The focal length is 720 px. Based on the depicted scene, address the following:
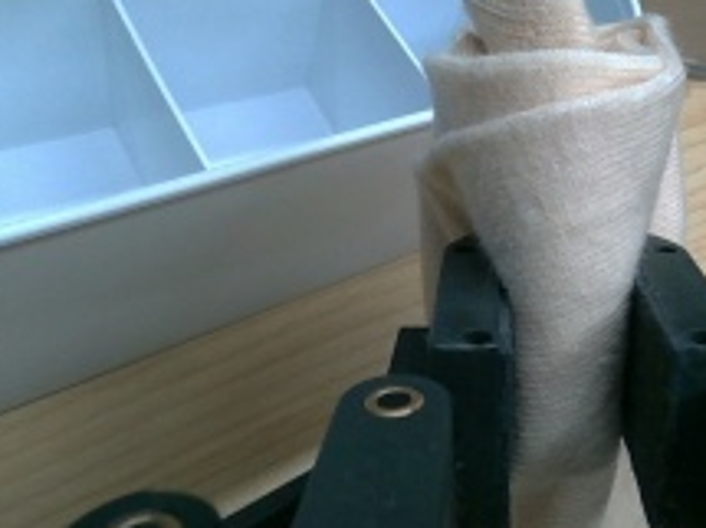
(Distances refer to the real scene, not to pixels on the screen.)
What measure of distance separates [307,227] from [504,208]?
0.280ft

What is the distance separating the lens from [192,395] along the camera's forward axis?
7.42 inches

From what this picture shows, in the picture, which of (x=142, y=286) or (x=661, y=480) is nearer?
(x=661, y=480)

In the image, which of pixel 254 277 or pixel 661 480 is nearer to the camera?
pixel 661 480

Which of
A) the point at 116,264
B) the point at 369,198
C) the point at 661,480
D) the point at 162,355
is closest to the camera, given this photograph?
the point at 661,480

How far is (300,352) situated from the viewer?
200 mm

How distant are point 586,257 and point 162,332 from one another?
12.3 cm

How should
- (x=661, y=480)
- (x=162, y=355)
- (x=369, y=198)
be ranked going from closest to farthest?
1. (x=661, y=480)
2. (x=369, y=198)
3. (x=162, y=355)

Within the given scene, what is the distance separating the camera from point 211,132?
228 millimetres

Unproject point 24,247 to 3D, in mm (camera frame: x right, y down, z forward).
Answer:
(-49, -3, 119)

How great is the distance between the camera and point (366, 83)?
0.209 metres

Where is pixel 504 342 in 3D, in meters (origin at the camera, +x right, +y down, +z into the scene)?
(0.016, 0.008, 0.074)

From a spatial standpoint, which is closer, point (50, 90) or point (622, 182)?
point (622, 182)

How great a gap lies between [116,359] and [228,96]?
0.093m

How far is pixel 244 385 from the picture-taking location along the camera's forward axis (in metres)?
0.192

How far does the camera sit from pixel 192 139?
0.158m

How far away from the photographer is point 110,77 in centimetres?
20.1

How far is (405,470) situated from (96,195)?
169mm

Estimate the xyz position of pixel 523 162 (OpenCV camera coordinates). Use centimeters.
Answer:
(1.9, -1.2, 7.9)

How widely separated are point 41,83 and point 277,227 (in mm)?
82

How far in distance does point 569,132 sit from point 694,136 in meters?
0.240

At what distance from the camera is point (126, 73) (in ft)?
0.606

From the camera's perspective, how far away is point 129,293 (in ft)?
0.497
